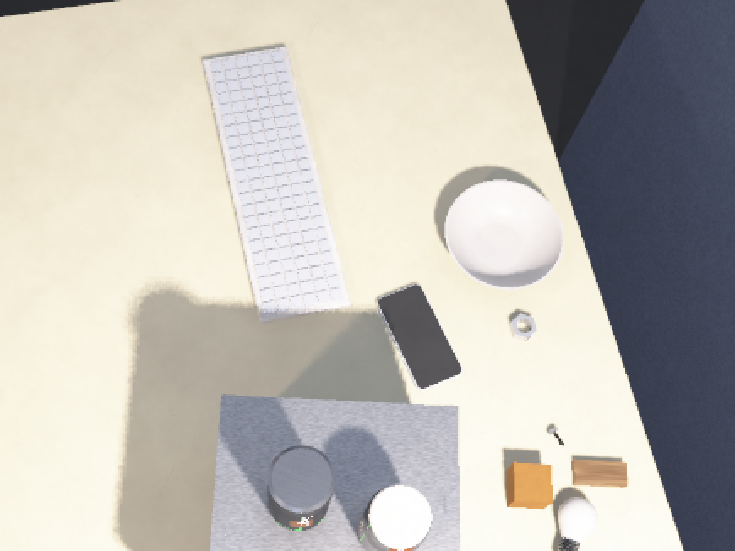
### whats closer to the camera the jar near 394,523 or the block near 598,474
jar

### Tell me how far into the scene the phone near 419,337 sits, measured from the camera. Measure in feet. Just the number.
4.9

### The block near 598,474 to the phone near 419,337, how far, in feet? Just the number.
1.0

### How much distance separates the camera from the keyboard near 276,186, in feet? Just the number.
5.1

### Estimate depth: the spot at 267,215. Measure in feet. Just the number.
5.0

